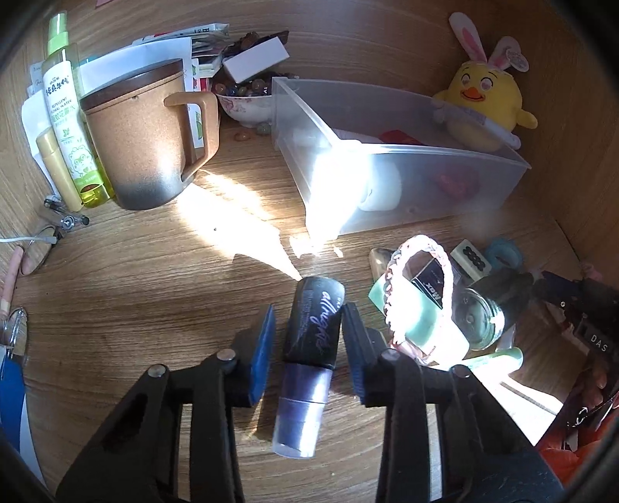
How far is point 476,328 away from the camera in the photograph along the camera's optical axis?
0.108 metres

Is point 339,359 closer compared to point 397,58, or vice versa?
point 339,359

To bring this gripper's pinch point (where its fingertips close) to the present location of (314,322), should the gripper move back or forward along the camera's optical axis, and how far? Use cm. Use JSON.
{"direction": "back", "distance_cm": 2.5}

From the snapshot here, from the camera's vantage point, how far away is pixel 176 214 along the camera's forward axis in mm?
171

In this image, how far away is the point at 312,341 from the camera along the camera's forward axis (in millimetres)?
100

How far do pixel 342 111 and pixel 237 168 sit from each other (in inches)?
5.40

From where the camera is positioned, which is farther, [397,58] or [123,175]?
[397,58]

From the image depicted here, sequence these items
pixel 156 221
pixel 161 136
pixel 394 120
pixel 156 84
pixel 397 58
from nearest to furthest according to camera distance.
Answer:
pixel 156 84 → pixel 161 136 → pixel 156 221 → pixel 394 120 → pixel 397 58

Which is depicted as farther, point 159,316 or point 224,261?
point 224,261

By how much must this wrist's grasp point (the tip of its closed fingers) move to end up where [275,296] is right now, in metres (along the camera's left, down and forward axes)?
(0.020, -0.008, 0.007)

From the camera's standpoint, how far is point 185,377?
6.8cm

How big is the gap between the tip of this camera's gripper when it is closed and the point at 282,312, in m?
0.015

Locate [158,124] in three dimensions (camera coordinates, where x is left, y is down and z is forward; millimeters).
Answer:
(104, -87, 123)

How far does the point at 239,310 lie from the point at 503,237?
0.862 feet

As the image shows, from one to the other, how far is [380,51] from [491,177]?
0.934ft

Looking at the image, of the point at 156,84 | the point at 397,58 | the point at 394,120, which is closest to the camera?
the point at 156,84

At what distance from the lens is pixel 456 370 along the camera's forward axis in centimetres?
6.6

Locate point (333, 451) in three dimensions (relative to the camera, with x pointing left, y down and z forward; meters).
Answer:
(-0.012, 0.098, 0.085)

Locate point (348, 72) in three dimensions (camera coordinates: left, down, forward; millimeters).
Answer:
(-62, -284, 300)

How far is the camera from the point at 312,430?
8.1cm

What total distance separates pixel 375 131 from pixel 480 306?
0.249 meters

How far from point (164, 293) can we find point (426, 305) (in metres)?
0.156

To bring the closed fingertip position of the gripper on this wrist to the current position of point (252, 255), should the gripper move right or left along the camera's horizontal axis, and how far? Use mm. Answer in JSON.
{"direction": "left", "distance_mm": 38}

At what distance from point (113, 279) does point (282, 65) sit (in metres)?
0.341

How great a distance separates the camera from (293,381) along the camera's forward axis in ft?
0.302

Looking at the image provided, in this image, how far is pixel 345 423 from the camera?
9.5 centimetres

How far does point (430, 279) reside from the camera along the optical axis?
0.135 metres
